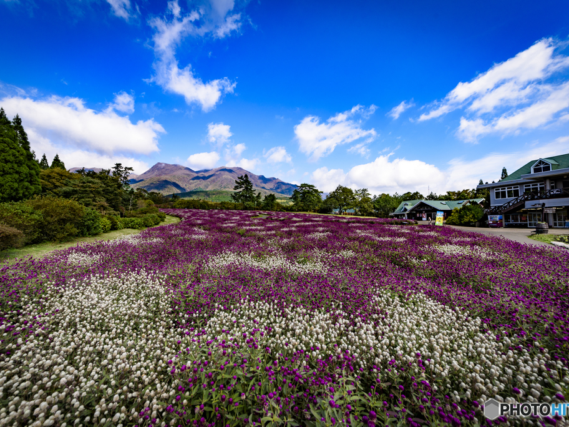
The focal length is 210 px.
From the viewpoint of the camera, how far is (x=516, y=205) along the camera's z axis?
96.1 ft

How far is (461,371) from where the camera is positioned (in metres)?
3.08

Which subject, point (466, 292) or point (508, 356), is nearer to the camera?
point (508, 356)

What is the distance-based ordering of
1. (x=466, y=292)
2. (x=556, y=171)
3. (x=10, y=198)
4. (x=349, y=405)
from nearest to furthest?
(x=349, y=405) < (x=466, y=292) < (x=10, y=198) < (x=556, y=171)

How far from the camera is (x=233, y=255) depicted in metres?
8.99

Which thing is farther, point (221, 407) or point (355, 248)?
point (355, 248)

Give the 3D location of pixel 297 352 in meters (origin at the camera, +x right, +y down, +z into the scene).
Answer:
(0.18, 2.11, 3.14)

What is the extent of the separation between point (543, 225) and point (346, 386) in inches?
1067

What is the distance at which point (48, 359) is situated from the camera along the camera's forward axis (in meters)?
2.77

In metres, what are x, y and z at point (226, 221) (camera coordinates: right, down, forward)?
(-6.39, 0.96, 21.77)

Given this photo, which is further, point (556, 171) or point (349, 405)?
point (556, 171)

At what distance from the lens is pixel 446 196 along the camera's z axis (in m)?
65.8

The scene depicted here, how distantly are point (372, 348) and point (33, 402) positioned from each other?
4.11 m

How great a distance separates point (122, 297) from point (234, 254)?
465 cm

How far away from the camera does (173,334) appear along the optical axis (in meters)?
3.55

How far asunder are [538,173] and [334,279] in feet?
132

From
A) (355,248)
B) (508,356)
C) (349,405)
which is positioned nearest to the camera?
(349,405)

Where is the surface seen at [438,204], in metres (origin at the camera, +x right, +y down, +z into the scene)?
(36.28, -2.01, 51.30)

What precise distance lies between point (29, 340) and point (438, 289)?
28.0 feet

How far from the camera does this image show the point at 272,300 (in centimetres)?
500

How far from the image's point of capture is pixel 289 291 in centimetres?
533

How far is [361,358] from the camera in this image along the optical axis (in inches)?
134

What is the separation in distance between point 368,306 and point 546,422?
2.62 metres
